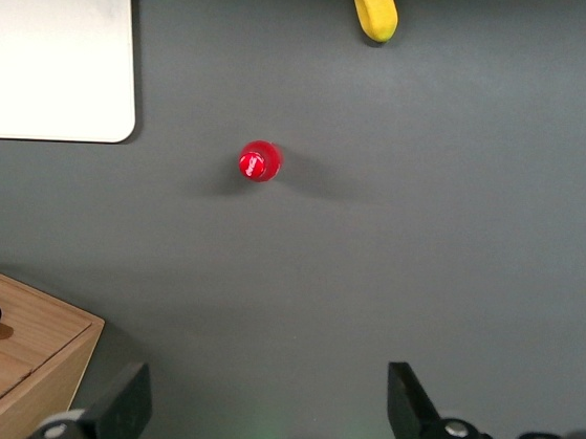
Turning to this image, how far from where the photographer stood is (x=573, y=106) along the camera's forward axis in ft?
2.001

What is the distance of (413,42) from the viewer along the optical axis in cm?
59.0

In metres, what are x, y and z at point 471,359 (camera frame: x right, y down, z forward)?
(0.305, 0.241, 0.684)

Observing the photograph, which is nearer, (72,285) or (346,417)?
(72,285)

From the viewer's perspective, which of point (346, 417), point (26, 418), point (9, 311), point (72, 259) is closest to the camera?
point (26, 418)

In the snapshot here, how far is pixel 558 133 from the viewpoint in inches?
24.29

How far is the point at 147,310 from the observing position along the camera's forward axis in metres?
0.661

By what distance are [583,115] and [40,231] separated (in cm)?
85.8

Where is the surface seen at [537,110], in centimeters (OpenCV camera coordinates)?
(36.7, -16.4, 61.1)

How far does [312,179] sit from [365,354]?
1.015ft

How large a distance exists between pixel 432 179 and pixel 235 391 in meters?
0.482

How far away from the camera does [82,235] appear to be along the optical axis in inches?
25.04

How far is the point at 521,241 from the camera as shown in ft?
2.123

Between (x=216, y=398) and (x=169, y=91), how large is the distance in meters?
0.512

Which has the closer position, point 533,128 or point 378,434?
point 533,128

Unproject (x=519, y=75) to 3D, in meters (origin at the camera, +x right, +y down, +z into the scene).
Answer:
(0.334, -0.212, 0.601)

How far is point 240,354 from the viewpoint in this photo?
677 millimetres

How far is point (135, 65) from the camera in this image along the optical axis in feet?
1.943

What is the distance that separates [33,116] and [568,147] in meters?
0.813

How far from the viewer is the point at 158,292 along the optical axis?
65.6 centimetres

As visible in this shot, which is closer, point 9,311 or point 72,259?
point 9,311

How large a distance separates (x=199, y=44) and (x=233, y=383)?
54.7cm

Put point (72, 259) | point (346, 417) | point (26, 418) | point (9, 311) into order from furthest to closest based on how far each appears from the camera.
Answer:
point (346, 417), point (72, 259), point (9, 311), point (26, 418)
